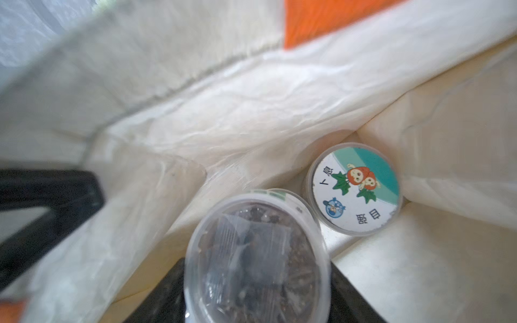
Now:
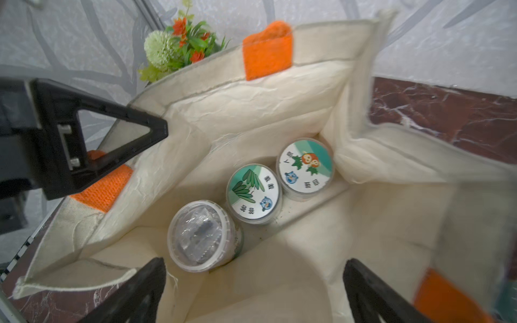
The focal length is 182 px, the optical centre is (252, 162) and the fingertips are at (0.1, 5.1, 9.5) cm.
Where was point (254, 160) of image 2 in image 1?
[270, 179]
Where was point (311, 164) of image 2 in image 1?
[365, 184]
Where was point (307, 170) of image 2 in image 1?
[358, 194]
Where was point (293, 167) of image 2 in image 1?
[335, 191]
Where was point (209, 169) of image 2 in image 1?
[206, 203]
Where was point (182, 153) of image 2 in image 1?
[153, 211]
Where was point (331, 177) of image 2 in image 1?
[399, 204]
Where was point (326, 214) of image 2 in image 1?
[381, 249]
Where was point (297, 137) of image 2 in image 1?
[334, 140]
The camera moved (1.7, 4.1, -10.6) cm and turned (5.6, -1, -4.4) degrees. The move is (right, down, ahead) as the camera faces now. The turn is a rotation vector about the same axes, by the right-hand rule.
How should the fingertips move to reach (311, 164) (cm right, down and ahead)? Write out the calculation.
Match in image 1: (365, 184)
Lens distortion: small
Without the rotation = (365, 184) rotated by (-5.6, 1, 4.4) degrees = (369, 212)
Parallax in x = 369 - 311 = 58 px
Pixels from centre = 369 - 252 = 117 px
Depth = (focal length * move right - pixels from centre * move ahead) / parallax = (182 * 1.7 - 117 * (-10.6)) / 58 = (309.4 - (-1240.2)) / 58 = 1549.6 / 58 = 26.7 cm
Right of the camera = (x - centre x) * depth / focal length = (311 - 252) * 26.7 / 182 = 8.7 cm
Down from the camera = (y - centre y) * depth / focal length = (164 - 162) * 26.7 / 182 = 0.3 cm
Offset = (right, down, depth) - fingertips = (8.7, 0.3, 26.7) - (0.1, 5.1, 9.5) = (8.6, -4.8, 17.2) cm
Would closing now pinch that exact spot? no
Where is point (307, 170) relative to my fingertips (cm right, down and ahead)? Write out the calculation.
Match in image 1: (358, 194)
Lens distortion: small
Without the rotation = (358, 194) rotated by (-5.6, 1, 4.4) degrees = (361, 222)
Parallax in x = 361 - 307 = 54 px
Pixels from centre = 361 - 252 = 109 px
Depth = (focal length * move right - pixels from centre * move ahead) / parallax = (182 * 1.7 - 109 * (-10.6)) / 54 = (309.4 - (-1155.4)) / 54 = 1464.8 / 54 = 27.1 cm
Right of the camera = (x - centre x) * depth / focal length = (307 - 252) * 27.1 / 182 = 8.2 cm
Down from the camera = (y - centre y) * depth / focal length = (170 - 162) * 27.1 / 182 = 1.2 cm
Offset = (right, down, depth) - fingertips = (8.2, 1.2, 27.1) - (0.1, 5.1, 9.5) = (8.1, -3.9, 17.6) cm
Would closing now pinch that exact spot? no
